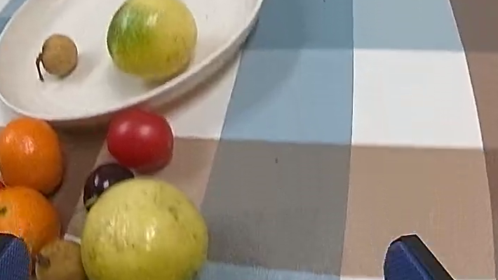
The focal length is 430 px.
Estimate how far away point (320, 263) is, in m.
0.162
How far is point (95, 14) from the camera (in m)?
0.319
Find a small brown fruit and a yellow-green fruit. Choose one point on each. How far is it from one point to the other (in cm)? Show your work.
Small brown fruit: pixel (56, 57), depth: about 26.3 cm
Yellow-green fruit: pixel (142, 235), depth: about 13.9 cm
Difference across the image: about 10.9 cm
Depth difference = 26.3 - 13.9 = 12.4 cm
Straight-line distance = sqrt(difference across the image^2 + depth difference^2) = sqrt(10.9^2 + 12.4^2) = 16.5 cm
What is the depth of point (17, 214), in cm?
17.5
